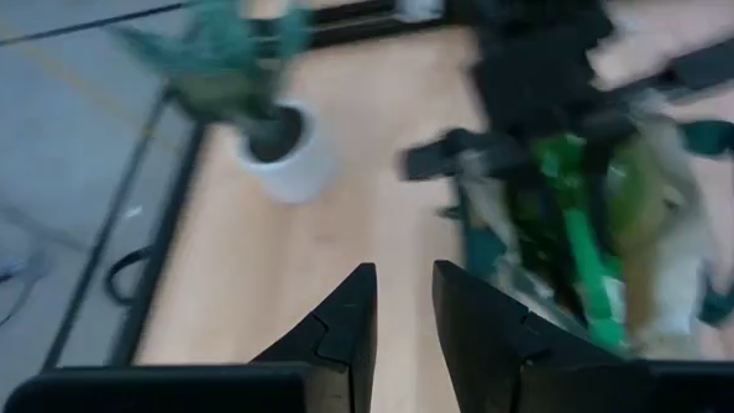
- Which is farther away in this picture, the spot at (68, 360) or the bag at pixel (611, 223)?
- the spot at (68, 360)
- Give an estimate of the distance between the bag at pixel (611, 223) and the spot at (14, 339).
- about 2065mm
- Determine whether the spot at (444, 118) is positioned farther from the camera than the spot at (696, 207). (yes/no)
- yes
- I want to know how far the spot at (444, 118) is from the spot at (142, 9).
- about 2870mm
